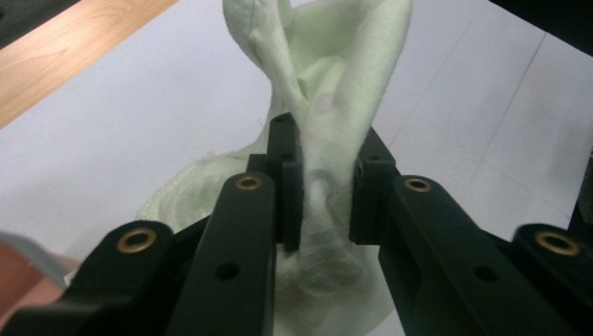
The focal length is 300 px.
Input: Estimate the distance between the camera and the cloth near x=329, y=140. In inches, please. Tell me briefly.
Output: 4 inches from the camera.
Input: How far does the spot at pixel x=86, y=128 lie from the point of view of this shot, in inches? Tell me briefly.
Output: Depth: 11 inches.
Input: Tell me if the spot at pixel x=502, y=168 is farther away than the spot at pixel x=126, y=217. (Y/N)
Output: Y
Input: In this picture, how far from the camera is the spot at pixel x=355, y=126, in inches? Answer in a sentence.
Output: It's 3 inches away.
